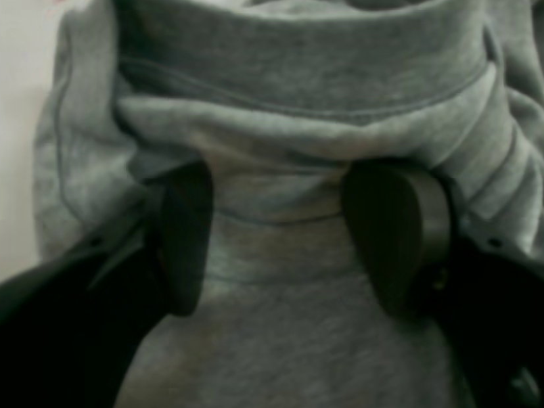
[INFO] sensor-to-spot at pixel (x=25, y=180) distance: 17.5 cm.
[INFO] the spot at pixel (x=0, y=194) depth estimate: 18.2 cm.
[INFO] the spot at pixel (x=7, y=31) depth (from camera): 16.9 cm.
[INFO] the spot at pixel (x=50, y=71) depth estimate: 16.3 cm.
